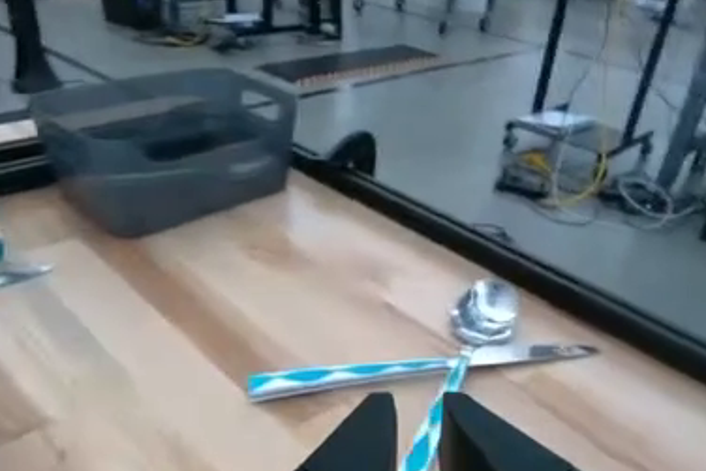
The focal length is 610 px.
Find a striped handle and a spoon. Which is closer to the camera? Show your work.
Striped handle: pixel (305, 379), depth ≈ 34.6 cm
Spoon: pixel (485, 312), depth ≈ 40.2 cm
Comparison: 34.6 < 40.2
Closer to the camera: striped handle
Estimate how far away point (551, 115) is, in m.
3.145
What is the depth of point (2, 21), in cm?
368.6
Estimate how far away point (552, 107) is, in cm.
333.3
